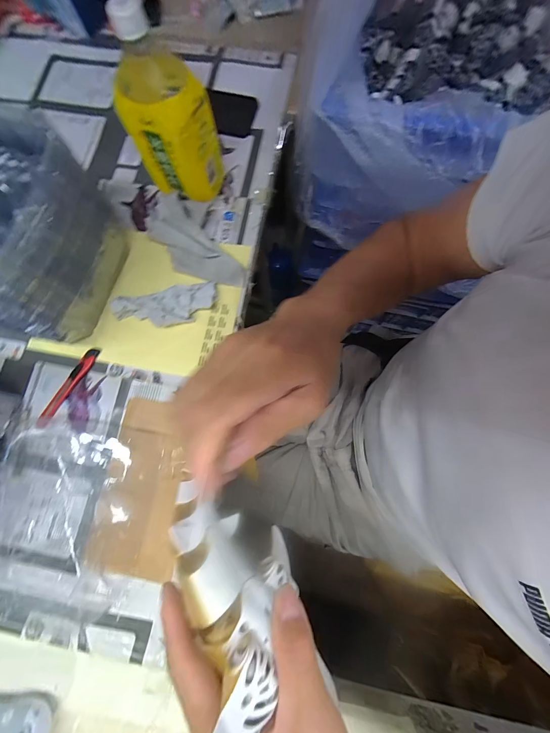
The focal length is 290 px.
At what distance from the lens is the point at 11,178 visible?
12.17 inches

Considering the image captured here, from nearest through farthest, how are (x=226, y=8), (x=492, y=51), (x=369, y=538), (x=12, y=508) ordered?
(x=12, y=508) → (x=369, y=538) → (x=226, y=8) → (x=492, y=51)

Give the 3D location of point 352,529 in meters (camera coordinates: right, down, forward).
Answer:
(0.126, 0.266, 0.472)

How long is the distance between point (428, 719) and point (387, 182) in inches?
26.25

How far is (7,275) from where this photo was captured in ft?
0.934

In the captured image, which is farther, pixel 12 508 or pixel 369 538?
pixel 369 538

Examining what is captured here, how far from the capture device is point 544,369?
0.178 metres

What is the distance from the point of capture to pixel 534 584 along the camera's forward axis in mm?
181

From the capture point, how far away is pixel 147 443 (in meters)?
0.378

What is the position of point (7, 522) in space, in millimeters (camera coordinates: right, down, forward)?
(-335, 195, 361)

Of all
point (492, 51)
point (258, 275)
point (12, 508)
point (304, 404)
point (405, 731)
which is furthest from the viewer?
point (258, 275)

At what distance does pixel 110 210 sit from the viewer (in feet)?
1.249

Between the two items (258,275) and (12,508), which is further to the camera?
(258,275)

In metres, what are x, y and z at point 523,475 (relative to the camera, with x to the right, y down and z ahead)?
(0.156, 0.068, 0.180)

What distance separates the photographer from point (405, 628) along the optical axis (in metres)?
0.791

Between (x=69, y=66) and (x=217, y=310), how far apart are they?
53.6cm

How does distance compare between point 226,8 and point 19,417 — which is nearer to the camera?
point 19,417

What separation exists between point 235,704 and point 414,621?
915 mm

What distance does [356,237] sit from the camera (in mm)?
538

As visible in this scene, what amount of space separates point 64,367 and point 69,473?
14.4 cm

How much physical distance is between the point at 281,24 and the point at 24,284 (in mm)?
613

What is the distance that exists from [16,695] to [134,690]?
13.2 centimetres

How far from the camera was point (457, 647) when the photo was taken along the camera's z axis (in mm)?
754
